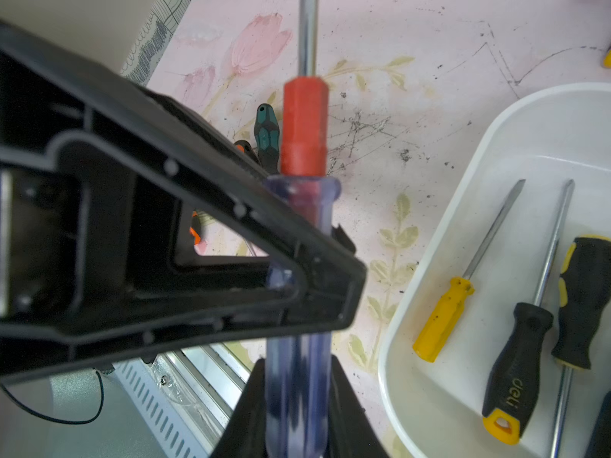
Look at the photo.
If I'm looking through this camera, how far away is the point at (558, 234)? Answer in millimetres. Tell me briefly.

Somewhere near 209 millimeters.

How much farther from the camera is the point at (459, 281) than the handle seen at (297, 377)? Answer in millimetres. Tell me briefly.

Approximately 149 millimeters.

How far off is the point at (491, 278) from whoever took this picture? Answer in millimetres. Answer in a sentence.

It's about 220 millimeters away.

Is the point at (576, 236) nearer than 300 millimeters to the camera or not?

Yes

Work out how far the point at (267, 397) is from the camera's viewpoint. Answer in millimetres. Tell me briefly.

72 millimeters or so.

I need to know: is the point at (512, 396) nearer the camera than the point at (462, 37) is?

Yes

